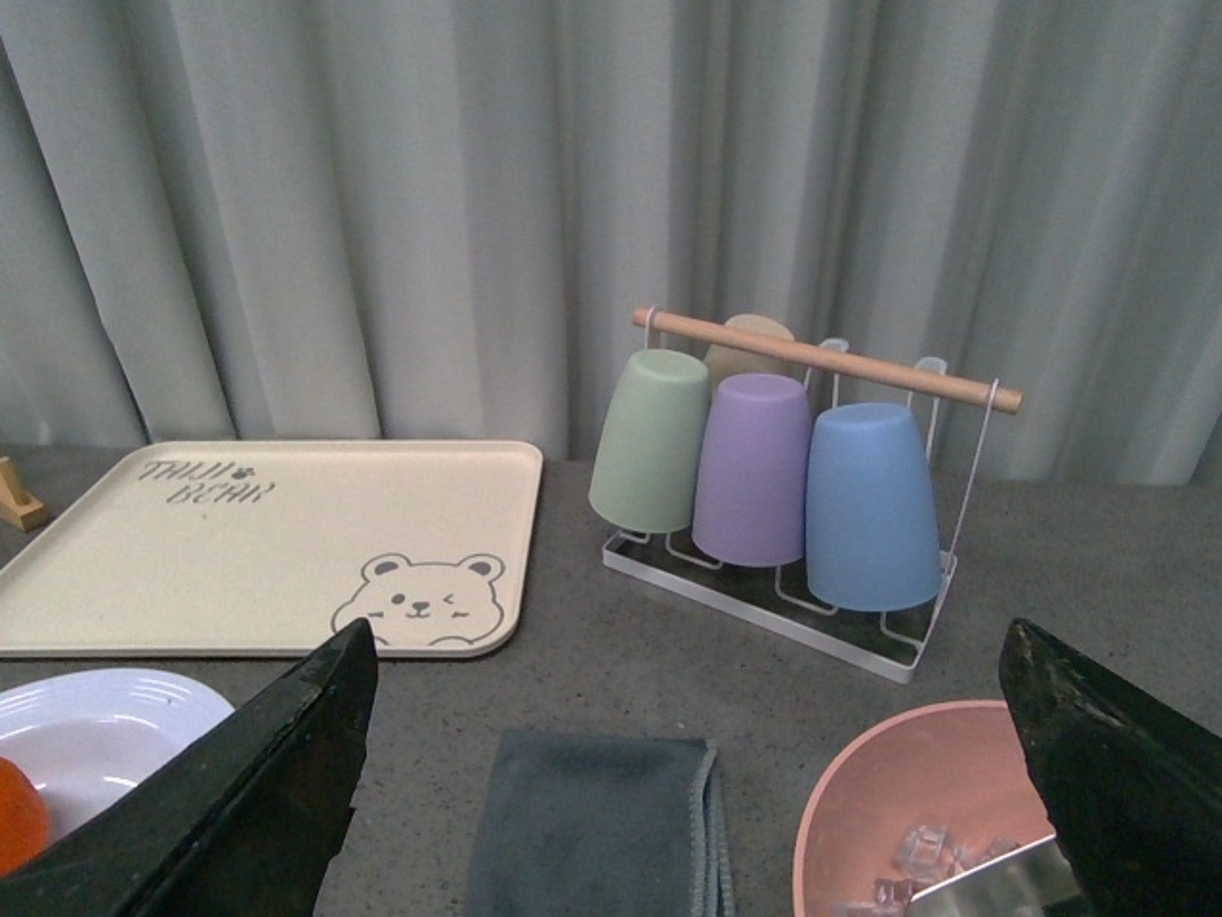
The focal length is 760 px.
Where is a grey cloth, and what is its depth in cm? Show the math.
Location: (600, 826)
Endpoints: (482, 824), (722, 824)
Apparent size = 722 - 482 = 240 px
Actual size ≈ 11.9 cm
Depth = focal length × actual size / apparent size = 760 × 11.9 / 240 = 37.7 cm
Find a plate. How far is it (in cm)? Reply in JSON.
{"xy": [86, 734], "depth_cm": 41.7}
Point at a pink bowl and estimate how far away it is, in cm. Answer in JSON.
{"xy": [927, 755], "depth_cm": 32.9}
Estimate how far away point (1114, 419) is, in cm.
68.4
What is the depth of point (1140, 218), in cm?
59.0
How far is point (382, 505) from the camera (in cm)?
63.6
